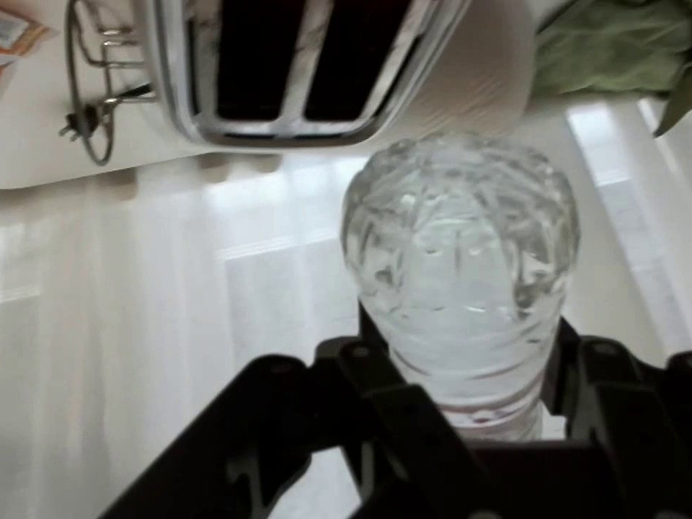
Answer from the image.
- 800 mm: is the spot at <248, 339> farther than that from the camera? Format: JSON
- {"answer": false}
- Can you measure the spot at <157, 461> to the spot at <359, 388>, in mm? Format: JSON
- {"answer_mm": 40}
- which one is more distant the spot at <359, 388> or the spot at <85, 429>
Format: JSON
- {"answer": "spot at <85, 429>"}
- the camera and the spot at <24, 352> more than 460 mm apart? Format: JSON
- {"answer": true}
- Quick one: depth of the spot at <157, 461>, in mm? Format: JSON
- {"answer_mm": 91}
